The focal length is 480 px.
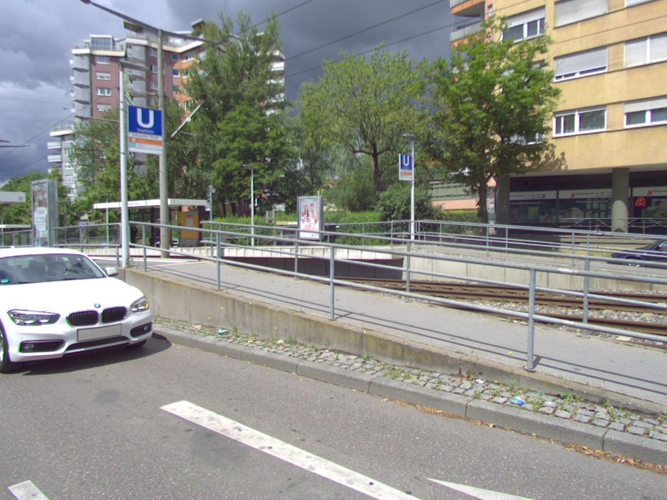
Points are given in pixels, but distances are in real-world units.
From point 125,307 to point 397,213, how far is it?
78.2 ft

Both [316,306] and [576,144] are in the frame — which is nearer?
[316,306]

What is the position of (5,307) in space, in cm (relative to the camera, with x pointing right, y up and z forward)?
(-378, -64, 550)

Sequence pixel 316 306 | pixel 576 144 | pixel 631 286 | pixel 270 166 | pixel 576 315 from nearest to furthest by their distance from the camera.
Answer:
pixel 316 306 → pixel 576 315 → pixel 631 286 → pixel 576 144 → pixel 270 166

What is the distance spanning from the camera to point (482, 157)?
82.2ft

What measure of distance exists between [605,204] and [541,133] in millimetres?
8226

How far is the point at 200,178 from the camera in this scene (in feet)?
163

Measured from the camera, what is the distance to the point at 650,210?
25557 millimetres

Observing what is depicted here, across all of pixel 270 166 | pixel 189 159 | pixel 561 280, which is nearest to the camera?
pixel 561 280

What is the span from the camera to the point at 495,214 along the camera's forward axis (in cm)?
3052

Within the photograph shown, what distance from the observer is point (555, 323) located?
834 cm

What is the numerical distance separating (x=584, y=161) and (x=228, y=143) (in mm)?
40148

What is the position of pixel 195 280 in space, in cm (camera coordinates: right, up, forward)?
(-240, -51, 835)

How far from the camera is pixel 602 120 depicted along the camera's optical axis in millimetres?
23734

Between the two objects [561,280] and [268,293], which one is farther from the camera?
[561,280]

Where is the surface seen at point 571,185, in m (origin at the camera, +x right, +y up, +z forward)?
(13.66, 3.64, 27.67)

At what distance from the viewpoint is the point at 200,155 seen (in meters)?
55.6

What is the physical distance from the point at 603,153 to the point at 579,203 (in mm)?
5083

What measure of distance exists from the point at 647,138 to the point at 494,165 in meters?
6.79

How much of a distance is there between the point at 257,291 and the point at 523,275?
29.5ft

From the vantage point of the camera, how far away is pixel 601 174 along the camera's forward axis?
26.9m

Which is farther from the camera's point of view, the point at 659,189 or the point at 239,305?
the point at 659,189

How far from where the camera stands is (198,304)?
24.8 ft
